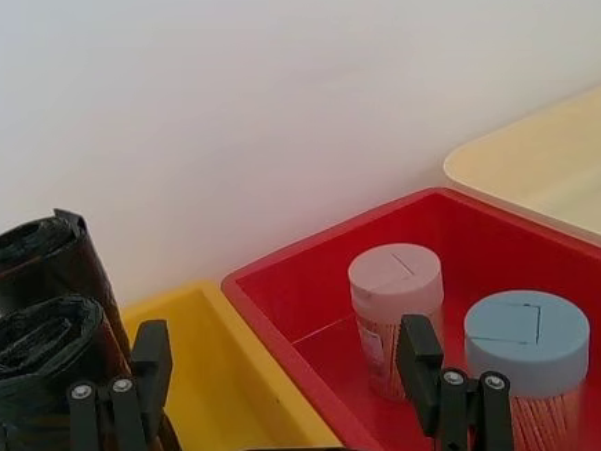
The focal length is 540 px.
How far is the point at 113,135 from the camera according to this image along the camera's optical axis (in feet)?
1.057

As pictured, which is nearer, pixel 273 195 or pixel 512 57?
pixel 273 195

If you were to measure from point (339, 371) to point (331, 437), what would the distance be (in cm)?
13.5

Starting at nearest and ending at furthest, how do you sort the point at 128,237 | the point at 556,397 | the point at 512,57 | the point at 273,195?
the point at 556,397
the point at 128,237
the point at 273,195
the point at 512,57

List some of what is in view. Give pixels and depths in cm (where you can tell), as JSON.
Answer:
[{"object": "yellow bin", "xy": [241, 388]}, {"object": "garbage bag", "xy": [33, 364], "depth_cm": 14.7}]

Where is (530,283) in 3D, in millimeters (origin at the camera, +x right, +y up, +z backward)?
(141, -36, -341)

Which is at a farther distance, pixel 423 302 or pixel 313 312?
pixel 313 312

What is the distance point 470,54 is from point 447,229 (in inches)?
5.61

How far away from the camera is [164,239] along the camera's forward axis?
358 millimetres

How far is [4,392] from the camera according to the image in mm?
135

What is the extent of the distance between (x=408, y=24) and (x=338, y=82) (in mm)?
68

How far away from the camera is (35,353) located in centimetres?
15.1

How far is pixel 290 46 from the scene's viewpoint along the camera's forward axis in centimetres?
36.2

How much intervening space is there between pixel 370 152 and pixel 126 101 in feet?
0.611

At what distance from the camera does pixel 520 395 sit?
21.8 cm

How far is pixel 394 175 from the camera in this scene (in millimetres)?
438

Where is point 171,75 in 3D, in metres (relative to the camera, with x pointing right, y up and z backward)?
(-0.078, 0.090, -0.329)

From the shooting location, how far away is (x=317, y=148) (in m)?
0.397
